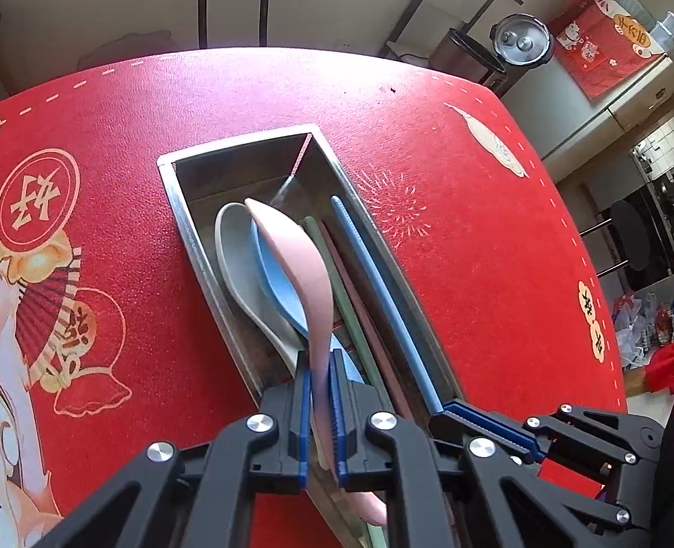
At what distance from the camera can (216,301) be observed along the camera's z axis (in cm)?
12.3

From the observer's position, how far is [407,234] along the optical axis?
233mm

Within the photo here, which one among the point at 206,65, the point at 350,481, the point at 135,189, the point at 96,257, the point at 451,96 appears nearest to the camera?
the point at 350,481

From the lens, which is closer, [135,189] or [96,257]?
[96,257]

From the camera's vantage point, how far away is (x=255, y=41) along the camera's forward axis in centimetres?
85.0

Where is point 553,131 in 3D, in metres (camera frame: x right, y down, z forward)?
(1.107, -0.726, 1.219)

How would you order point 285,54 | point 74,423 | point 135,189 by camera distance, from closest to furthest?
point 74,423 → point 135,189 → point 285,54

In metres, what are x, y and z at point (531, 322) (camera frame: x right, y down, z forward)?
(0.187, 0.045, 0.262)

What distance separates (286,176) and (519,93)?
1767 mm

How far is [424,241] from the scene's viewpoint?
23.7 centimetres

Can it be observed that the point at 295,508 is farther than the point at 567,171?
No

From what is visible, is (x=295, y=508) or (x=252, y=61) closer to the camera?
(x=295, y=508)

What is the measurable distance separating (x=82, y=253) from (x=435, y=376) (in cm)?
21.1

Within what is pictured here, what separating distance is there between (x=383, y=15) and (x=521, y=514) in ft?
4.470

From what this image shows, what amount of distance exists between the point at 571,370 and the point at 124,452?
40.1 centimetres

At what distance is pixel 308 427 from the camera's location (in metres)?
0.079

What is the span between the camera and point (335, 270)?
0.193 m

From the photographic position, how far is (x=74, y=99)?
16.4cm

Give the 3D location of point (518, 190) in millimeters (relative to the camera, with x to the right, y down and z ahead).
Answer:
(225, -103, 337)

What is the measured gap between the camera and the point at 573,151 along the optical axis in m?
1.227

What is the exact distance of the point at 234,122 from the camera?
21.1 cm

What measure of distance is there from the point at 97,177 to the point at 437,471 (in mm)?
230
